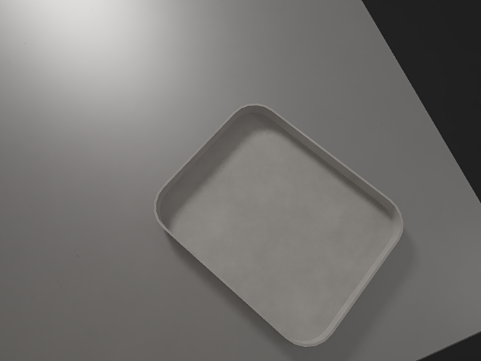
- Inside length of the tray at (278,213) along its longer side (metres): 0.260
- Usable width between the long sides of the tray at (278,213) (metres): 0.207
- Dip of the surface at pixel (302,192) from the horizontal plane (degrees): 0
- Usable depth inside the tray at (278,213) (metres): 0.022
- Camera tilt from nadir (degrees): 17
